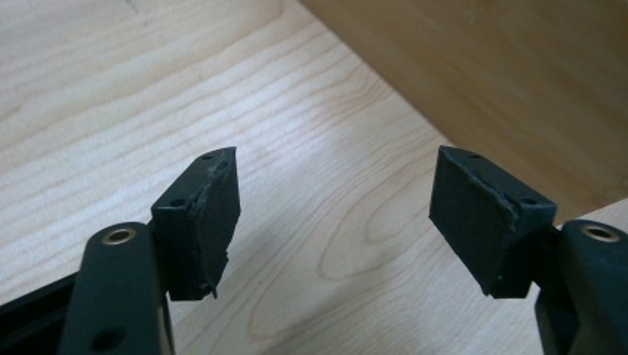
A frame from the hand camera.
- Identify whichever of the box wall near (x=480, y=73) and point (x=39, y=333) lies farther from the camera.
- The box wall near (x=480, y=73).
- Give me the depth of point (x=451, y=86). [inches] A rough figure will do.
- Approx. 5in.
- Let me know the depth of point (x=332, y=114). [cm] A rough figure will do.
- Approx. 14cm.
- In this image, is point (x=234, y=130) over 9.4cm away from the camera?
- Yes.
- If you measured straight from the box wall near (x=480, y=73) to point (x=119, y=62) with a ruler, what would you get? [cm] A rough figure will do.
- Approx. 15cm.
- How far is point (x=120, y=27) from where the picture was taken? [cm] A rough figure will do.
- Approx. 16cm.
